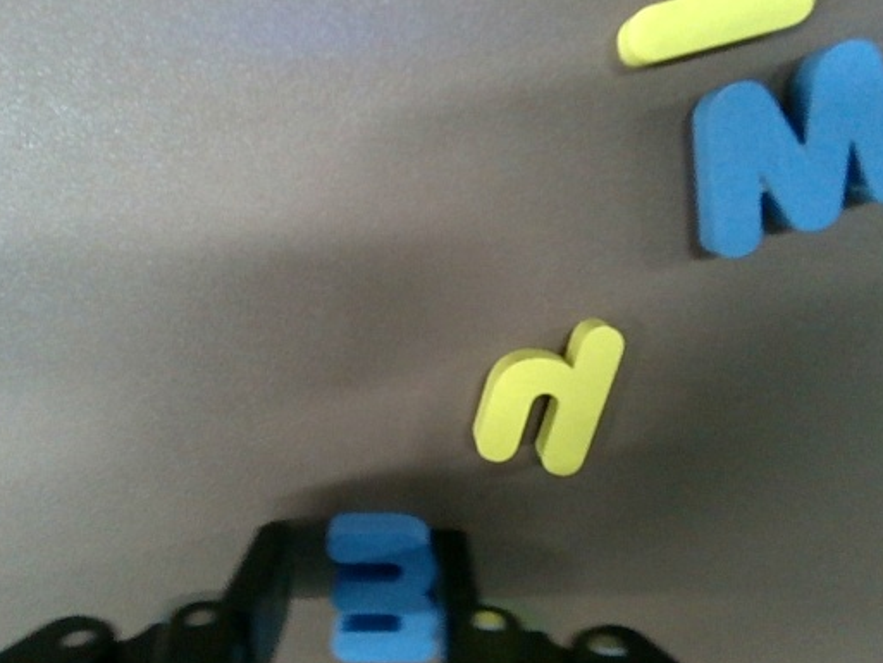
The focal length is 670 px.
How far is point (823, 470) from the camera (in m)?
0.148
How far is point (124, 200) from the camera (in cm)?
13.3
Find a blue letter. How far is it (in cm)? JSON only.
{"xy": [847, 138], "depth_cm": 12.0}
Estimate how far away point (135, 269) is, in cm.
13.7
